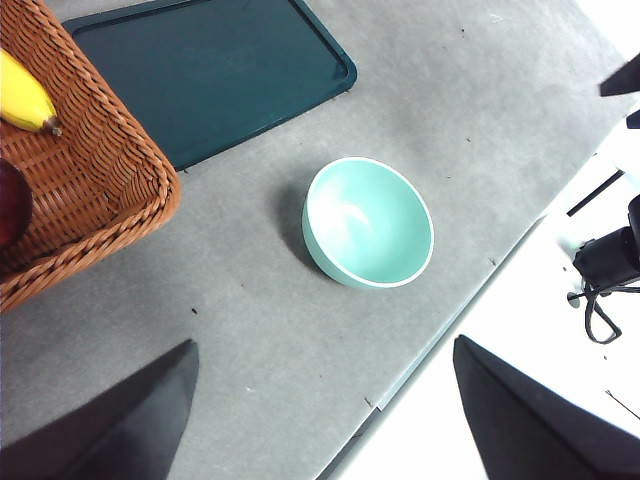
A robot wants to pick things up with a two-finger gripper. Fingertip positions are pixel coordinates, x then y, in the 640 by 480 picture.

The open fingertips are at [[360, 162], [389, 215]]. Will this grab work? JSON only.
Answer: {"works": false, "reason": "slips"}

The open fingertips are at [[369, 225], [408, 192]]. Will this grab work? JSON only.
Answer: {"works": true}

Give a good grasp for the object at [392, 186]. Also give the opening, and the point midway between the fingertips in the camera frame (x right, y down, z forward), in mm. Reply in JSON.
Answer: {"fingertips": [[370, 230], [428, 284]], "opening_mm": 73, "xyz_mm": [66, 15, 415]}

